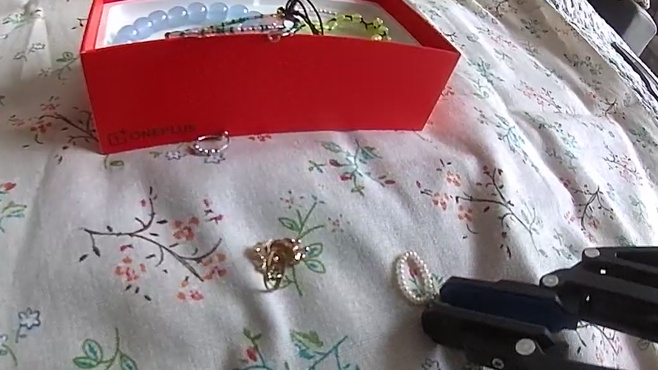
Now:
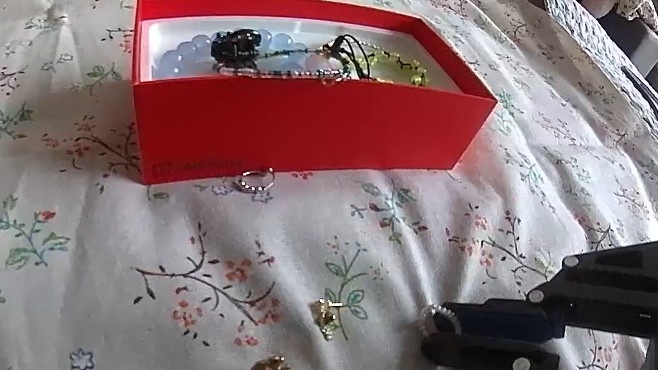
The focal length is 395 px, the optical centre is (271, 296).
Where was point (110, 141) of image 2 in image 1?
[72, 117]
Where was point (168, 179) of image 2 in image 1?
[125, 148]
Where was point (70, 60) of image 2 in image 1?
[42, 49]
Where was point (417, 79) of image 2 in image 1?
[377, 37]
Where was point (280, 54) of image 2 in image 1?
[235, 23]
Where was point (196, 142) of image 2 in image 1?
[147, 107]
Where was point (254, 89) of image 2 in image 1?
[200, 49]
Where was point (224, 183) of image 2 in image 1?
[179, 148]
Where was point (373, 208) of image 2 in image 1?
[333, 164]
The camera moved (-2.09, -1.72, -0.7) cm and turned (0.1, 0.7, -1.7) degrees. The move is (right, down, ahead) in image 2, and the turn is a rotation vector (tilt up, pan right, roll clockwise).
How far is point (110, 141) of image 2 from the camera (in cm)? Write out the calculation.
Same point in image 1: (72, 117)
Lens distortion: too large to triangulate
Depth: about 17.5 cm
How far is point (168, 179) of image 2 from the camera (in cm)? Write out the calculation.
Same point in image 1: (125, 148)
Lens distortion: too large to triangulate
Depth: about 17.2 cm
